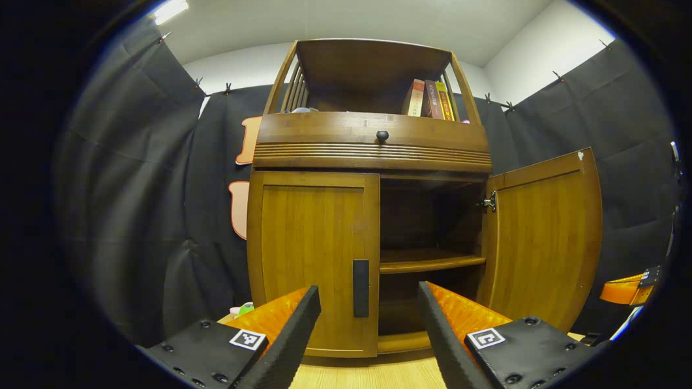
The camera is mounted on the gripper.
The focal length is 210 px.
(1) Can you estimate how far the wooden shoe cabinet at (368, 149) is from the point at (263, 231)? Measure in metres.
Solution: 0.294 metres
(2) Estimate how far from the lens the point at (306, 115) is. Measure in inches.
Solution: 17.9 inches
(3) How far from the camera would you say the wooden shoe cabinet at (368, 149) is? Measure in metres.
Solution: 0.426 metres
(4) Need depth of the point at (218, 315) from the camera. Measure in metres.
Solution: 0.788 metres
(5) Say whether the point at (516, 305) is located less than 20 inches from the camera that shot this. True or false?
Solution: true
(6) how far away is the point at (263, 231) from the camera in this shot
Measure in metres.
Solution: 0.405 metres
